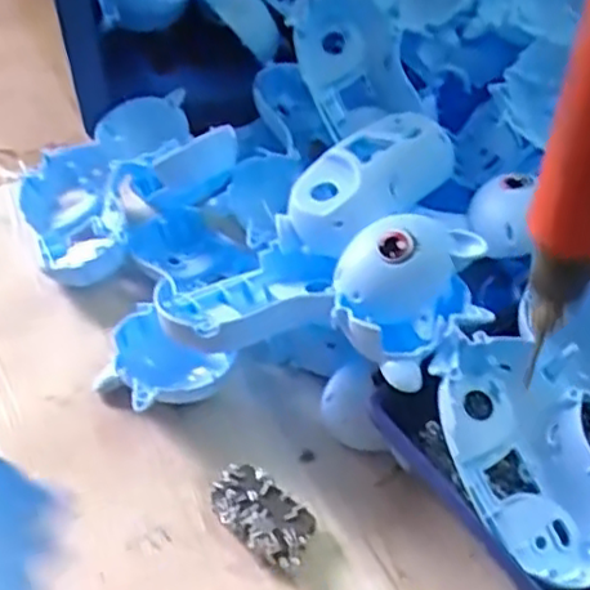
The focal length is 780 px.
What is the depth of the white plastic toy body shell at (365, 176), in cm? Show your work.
Edges: (279, 241), (445, 129)
Actual size ≈ 11.8 cm
Size in pixels = sqrt((445 - 279)^2 + (241 - 129)^2) = 200 px
Depth = focal length * actual size / size in pixels = 780 * 11.8 / 200 = 46.0 cm
